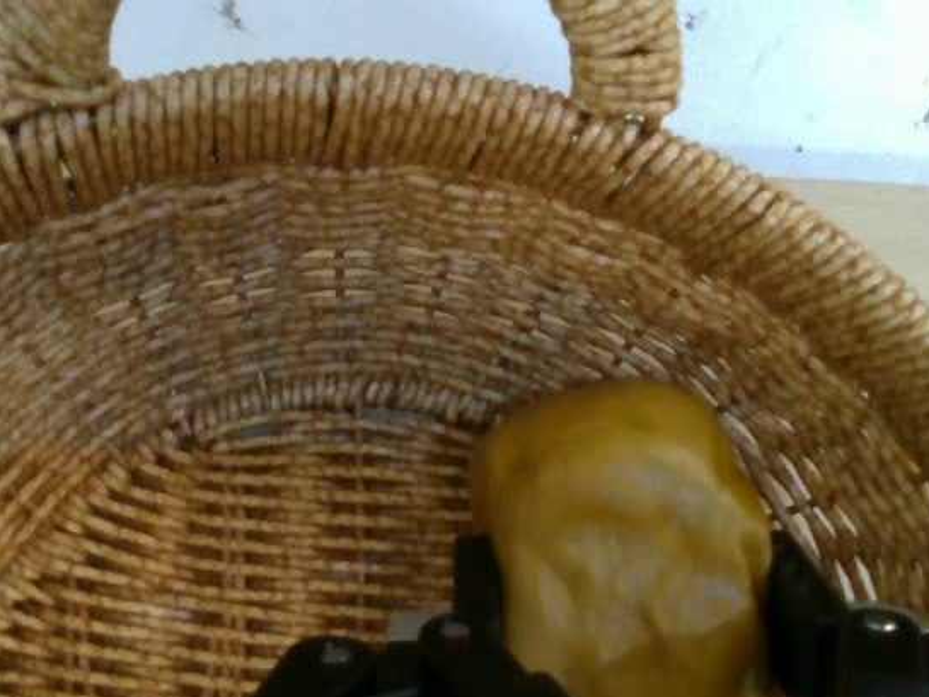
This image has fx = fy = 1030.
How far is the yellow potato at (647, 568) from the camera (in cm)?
16.4
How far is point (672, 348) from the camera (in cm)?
21.6
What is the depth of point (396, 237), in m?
0.208
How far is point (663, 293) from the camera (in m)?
0.204
